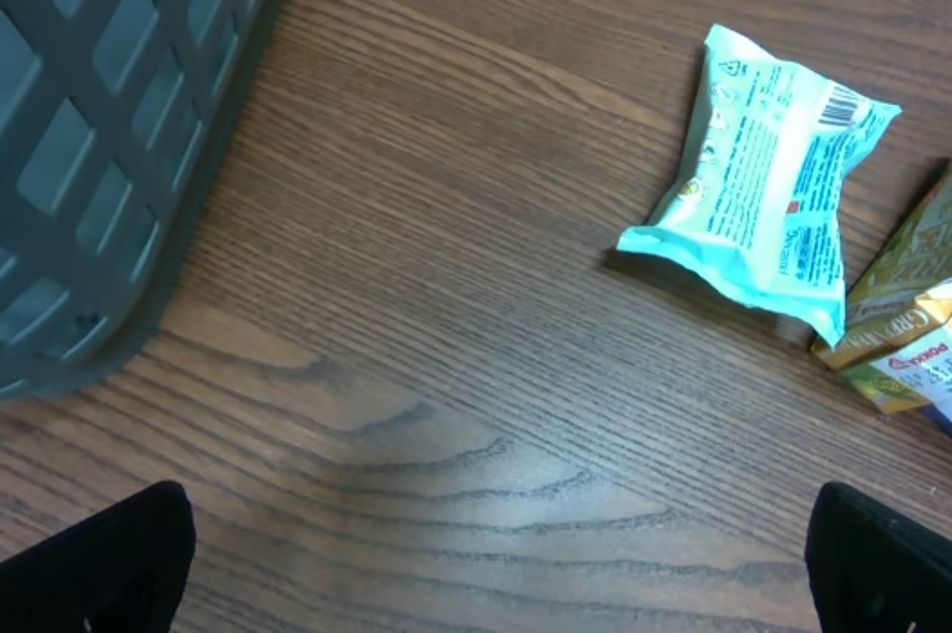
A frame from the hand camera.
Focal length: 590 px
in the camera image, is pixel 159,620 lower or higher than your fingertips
In the camera image, pixel 159,620 appears lower than the fingertips.
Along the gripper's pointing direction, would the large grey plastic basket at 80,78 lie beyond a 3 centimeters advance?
yes
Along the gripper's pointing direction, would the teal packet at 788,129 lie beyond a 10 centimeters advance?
yes
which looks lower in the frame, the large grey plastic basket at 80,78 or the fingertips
The fingertips are lower in the frame.
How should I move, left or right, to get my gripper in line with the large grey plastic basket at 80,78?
Confirmed: left.
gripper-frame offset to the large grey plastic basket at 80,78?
Shift 8.5 centimeters to the left, 6.2 centimeters up and 5.9 centimeters forward.
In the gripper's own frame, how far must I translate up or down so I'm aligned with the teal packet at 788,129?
The up/down move of the end effector in its own frame that lines it up with the teal packet at 788,129 is 3.4 centimeters up.
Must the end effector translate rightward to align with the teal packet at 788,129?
yes
